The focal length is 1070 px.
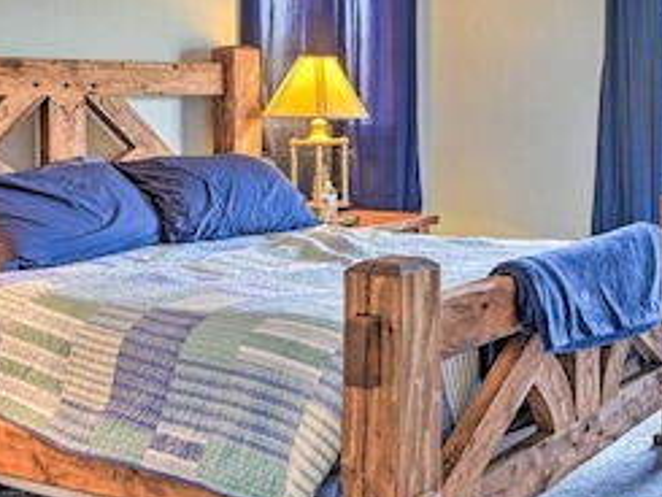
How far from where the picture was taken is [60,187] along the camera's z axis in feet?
12.0

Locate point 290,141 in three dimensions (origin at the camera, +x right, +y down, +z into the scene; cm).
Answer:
(-19, -53, 528)

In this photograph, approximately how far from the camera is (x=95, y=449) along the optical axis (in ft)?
8.61

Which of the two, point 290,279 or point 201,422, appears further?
point 290,279

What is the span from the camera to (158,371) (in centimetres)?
256

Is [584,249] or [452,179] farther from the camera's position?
[452,179]

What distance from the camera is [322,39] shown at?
543 centimetres

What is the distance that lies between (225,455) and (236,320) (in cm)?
31

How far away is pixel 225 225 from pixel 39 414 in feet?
4.60

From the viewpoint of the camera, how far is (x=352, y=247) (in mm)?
3739

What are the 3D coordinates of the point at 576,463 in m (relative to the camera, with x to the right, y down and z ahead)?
(0.69, 0.60, 2.97)

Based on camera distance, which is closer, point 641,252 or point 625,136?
point 641,252

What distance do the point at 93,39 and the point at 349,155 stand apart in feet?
5.36

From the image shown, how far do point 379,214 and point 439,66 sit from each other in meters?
1.59

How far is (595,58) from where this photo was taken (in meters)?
5.74

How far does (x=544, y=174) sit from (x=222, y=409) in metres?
3.95

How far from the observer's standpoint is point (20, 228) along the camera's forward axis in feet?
11.0

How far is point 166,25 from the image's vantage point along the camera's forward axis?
15.5 feet

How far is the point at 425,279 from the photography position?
7.02 feet

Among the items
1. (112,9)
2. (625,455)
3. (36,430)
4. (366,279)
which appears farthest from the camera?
(112,9)

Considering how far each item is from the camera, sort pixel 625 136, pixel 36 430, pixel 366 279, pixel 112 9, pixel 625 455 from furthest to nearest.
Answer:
1. pixel 625 136
2. pixel 112 9
3. pixel 625 455
4. pixel 36 430
5. pixel 366 279

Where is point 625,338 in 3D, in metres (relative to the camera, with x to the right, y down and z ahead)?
(0.88, 0.27, 3.11)

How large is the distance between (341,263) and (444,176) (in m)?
3.03
